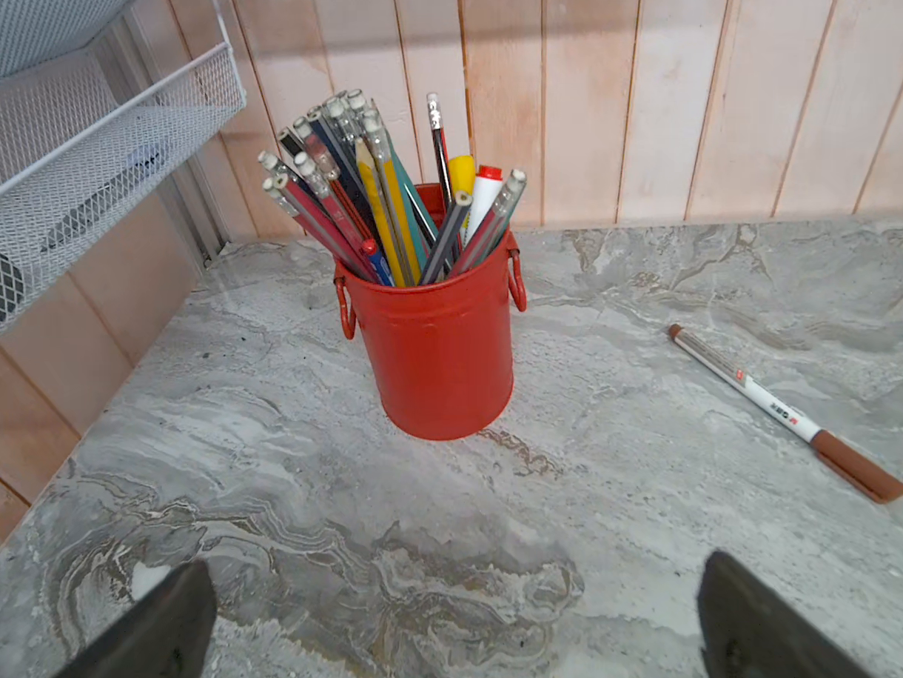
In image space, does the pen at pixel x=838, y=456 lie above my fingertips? yes
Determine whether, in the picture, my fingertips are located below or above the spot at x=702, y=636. above
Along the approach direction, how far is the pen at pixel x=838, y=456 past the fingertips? 13.4 cm
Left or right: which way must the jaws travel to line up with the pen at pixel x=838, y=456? right
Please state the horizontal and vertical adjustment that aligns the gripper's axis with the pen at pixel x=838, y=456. right by 20.2 cm, down by 9.9 cm
